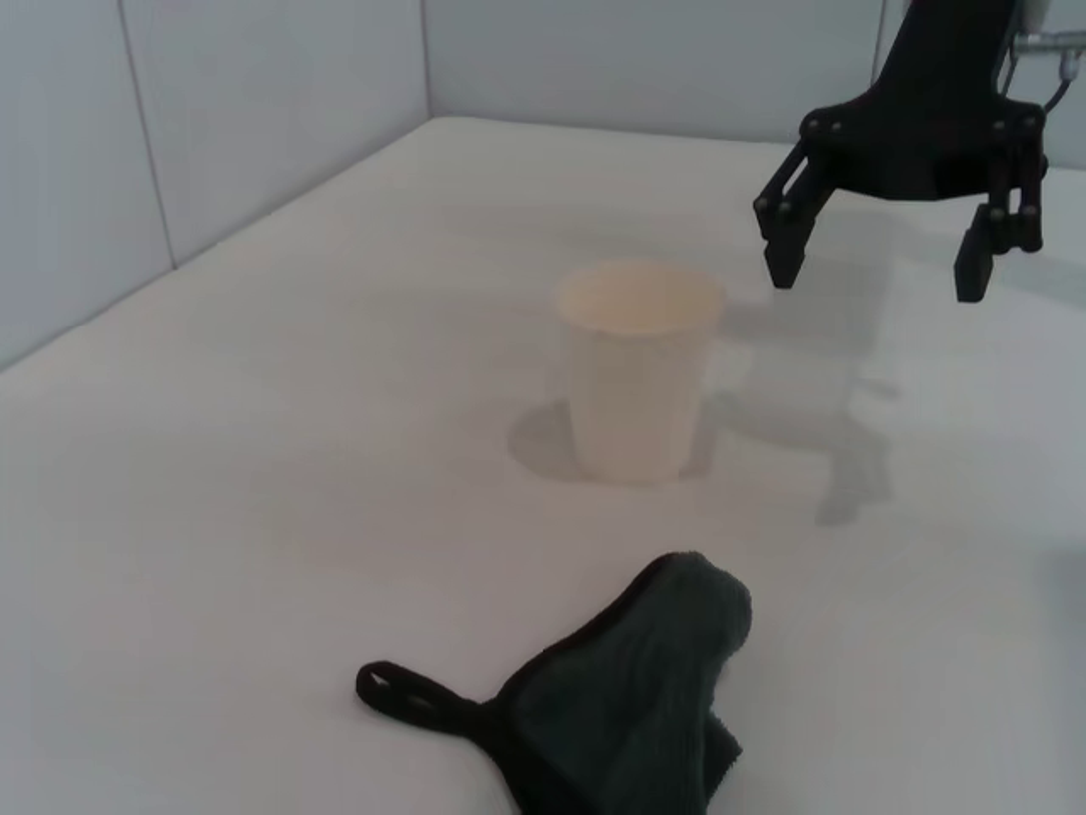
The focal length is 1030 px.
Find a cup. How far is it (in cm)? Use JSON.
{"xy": [643, 364], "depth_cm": 41.3}
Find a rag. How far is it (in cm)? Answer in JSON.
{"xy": [628, 715], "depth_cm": 32.4}
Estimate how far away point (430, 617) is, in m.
0.38
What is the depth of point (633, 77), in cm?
86.7
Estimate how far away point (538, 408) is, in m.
0.51
